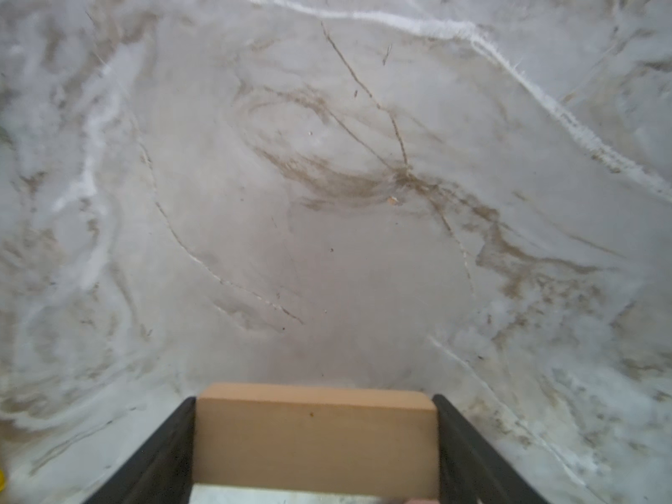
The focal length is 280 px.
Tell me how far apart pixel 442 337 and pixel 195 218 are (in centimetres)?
14.0

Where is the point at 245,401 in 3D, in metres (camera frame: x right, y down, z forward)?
(-0.029, 0.044, 0.086)

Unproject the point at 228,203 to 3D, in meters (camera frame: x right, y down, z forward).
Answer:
(-0.059, -0.025, 0.150)

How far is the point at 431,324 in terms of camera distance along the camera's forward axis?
0.145 m

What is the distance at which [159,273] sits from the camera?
14.2 centimetres

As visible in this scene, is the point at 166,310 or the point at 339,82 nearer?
the point at 166,310

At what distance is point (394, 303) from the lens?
14.5 cm

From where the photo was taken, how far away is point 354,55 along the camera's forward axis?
17.1cm

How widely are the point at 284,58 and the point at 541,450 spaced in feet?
0.764

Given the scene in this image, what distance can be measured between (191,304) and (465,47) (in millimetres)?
210

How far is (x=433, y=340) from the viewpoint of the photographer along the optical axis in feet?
0.470

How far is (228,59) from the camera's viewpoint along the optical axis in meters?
0.167

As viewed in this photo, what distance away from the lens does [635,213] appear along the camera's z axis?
6.32 inches

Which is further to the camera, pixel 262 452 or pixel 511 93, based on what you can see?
pixel 511 93

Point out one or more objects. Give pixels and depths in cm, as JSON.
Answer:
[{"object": "tan block", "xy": [315, 439], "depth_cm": 8.6}]

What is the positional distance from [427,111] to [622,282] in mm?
128

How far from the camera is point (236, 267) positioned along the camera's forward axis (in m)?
0.144

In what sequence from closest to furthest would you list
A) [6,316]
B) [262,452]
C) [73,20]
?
[262,452], [6,316], [73,20]
